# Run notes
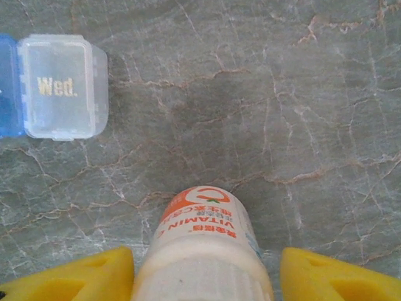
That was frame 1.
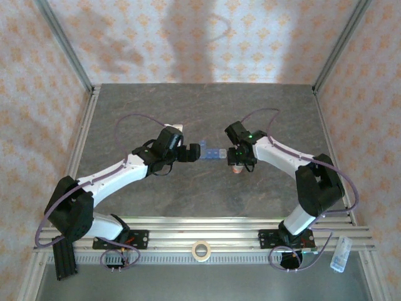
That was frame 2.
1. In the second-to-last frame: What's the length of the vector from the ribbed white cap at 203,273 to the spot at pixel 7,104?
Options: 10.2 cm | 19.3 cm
10.2 cm
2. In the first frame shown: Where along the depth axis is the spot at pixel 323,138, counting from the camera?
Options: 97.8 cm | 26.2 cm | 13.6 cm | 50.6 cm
13.6 cm
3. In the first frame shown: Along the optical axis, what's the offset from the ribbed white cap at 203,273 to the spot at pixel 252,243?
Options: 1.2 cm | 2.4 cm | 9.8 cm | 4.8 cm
2.4 cm
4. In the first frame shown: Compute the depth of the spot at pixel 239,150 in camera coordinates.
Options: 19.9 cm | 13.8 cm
13.8 cm
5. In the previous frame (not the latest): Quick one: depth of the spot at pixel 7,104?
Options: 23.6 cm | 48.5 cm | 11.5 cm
11.5 cm
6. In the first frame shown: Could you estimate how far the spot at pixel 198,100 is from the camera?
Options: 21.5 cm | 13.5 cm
13.5 cm
